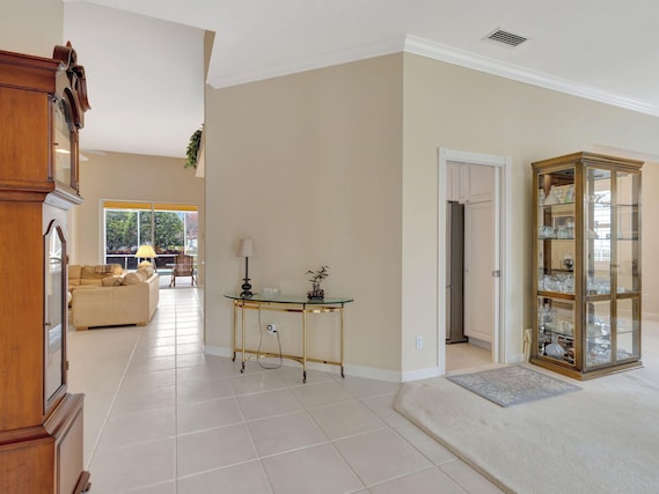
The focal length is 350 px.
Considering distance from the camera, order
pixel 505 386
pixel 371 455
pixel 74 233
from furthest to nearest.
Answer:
pixel 74 233 → pixel 505 386 → pixel 371 455

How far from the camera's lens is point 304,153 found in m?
3.76

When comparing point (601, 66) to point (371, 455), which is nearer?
point (371, 455)

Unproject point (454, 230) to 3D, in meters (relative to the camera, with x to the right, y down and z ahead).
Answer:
(1.69, -0.22, 4.79)

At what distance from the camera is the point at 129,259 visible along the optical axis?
1022 cm

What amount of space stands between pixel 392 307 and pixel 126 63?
4809 millimetres

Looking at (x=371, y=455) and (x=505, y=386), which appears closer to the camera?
(x=371, y=455)

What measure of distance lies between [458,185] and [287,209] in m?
2.53

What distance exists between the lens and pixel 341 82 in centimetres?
362

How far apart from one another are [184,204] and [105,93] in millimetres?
5005

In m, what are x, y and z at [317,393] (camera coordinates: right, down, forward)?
(-0.10, 1.31, 3.13)

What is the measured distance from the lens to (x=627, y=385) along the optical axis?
3399 mm

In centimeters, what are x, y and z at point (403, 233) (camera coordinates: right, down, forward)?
(72, -13, 342)

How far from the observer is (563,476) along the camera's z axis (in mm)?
2025

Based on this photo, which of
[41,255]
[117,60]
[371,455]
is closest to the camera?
[41,255]

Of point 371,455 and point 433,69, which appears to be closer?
point 371,455

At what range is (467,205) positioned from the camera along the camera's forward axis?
15.7ft

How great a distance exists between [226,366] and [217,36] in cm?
331

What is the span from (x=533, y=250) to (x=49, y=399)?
14.4 ft

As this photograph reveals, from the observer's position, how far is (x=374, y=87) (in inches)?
138

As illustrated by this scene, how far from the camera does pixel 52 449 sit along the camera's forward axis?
1.49 m

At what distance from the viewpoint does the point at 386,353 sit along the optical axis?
11.4ft

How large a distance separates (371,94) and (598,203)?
263 cm
